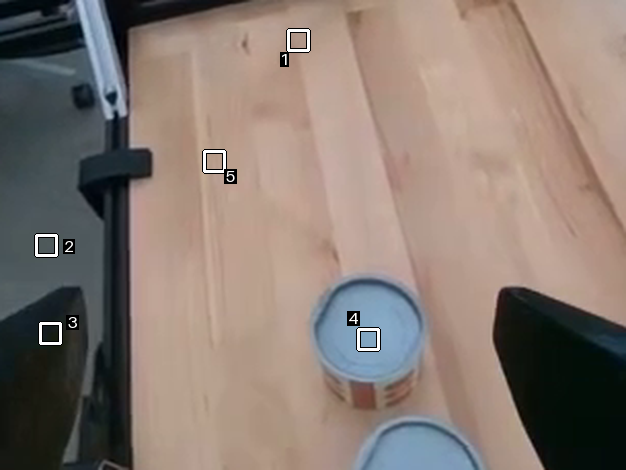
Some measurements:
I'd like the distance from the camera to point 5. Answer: 51.6cm, roughly.
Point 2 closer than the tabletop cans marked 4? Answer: No.
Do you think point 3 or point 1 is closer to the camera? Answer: Point 3 is the nearer one.
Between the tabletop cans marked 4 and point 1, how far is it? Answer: About 29.8cm.
